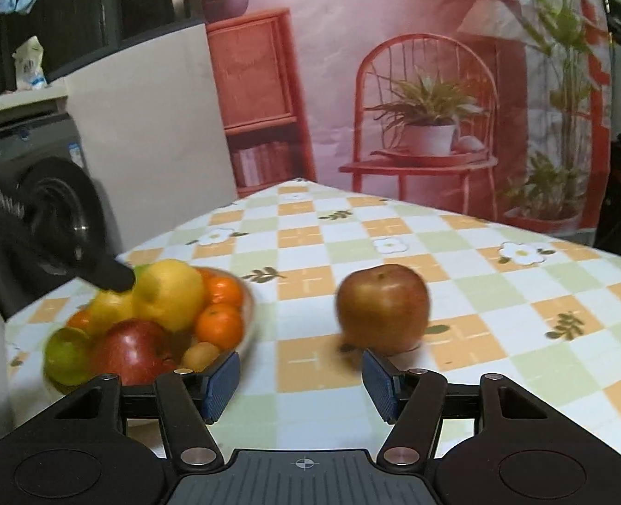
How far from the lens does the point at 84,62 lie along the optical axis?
100.2 cm

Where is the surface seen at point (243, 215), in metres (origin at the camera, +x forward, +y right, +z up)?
(0.536, -0.106, 0.059)

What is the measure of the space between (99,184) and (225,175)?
52.8cm

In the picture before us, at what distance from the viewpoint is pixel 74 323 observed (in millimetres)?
250

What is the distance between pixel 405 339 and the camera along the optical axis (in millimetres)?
211

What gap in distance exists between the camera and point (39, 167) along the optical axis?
809 millimetres

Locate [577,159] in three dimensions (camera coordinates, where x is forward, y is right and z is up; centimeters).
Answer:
(84.3, 86.6, 31.6)

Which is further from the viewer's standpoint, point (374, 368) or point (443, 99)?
point (443, 99)

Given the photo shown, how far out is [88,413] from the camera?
69 mm

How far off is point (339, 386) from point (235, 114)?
75.9 centimetres

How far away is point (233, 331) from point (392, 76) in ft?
2.546

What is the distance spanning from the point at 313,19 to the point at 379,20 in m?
0.164

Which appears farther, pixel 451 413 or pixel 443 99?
pixel 443 99

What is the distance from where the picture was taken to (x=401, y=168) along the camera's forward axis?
885mm

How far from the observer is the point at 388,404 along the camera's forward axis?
0.320ft

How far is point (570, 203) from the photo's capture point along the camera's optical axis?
0.910m

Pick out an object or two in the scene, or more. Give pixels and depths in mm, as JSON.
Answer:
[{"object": "lone apple", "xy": [382, 307], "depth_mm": 208}]

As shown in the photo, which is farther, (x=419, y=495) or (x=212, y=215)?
(x=212, y=215)
